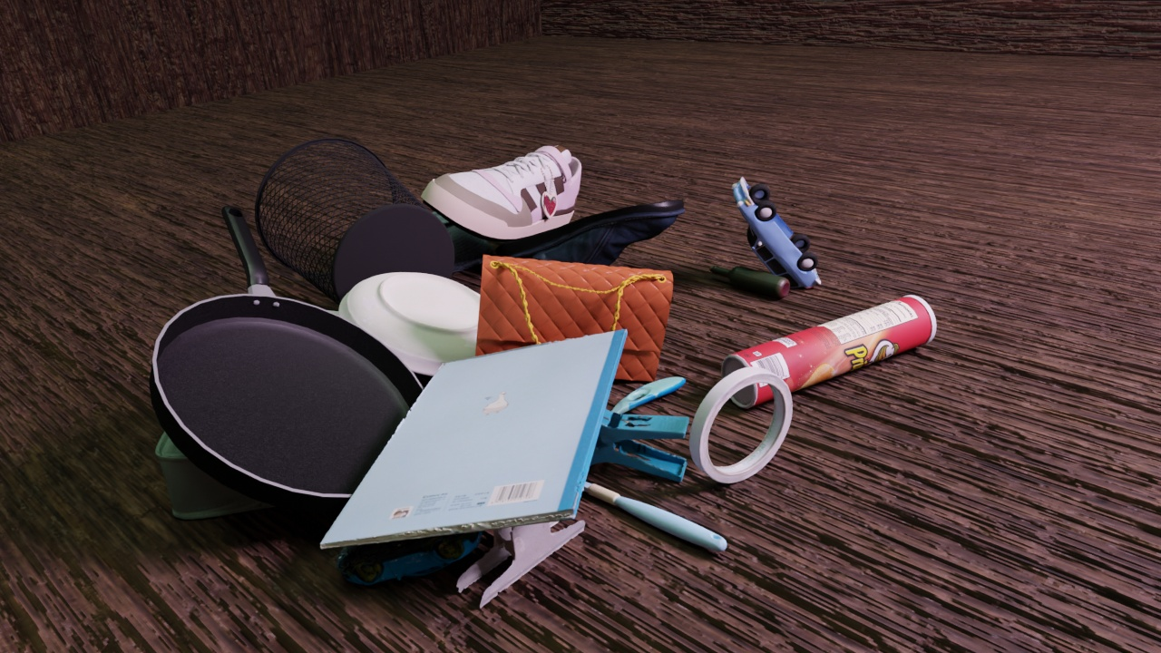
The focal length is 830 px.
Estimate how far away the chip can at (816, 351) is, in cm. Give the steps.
Edge pixels: (722, 376), (927, 303)
Actual size across the view ≈ 20.3 cm
Size in the image = √((927 - 722)² + (376 - 303)²) = 218 px
Distance = focal length × actual size / size in the image = 830 × 20.3 / 218 = 77.3 cm
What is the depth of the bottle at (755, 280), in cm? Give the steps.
Edge pixels: (712, 266), (789, 291)
Actual size across the view ≈ 9.5 cm
Size in the image = √((789 - 712)² + (291 - 266)²) = 81 px
Distance = focal length × actual size / size in the image = 830 × 9.5 / 81 = 97.3 cm
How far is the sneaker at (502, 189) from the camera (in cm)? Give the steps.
Edge pixels: (427, 204), (580, 161)
Actual size across the view ≈ 20.7 cm
Size in the image = √((580 - 427)² + (204 - 161)²) = 159 px
Distance = focal length × actual size / size in the image = 830 × 20.7 / 159 = 108.1 cm
